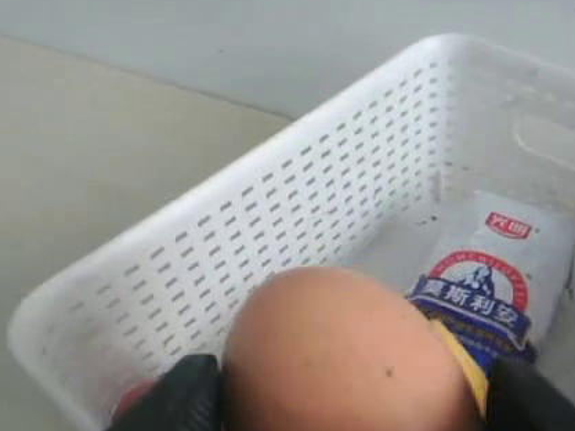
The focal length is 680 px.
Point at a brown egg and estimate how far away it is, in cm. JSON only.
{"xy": [354, 424], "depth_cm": 9.8}
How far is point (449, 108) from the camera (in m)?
0.306
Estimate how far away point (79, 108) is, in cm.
42.6
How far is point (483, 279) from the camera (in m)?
0.242
